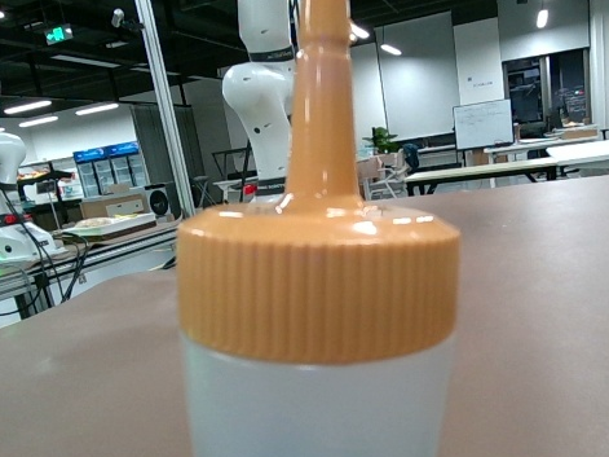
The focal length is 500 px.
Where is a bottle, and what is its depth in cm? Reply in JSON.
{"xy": [317, 295], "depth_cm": 7.4}
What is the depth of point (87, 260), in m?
1.615
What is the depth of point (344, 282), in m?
0.075
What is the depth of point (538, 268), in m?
0.672
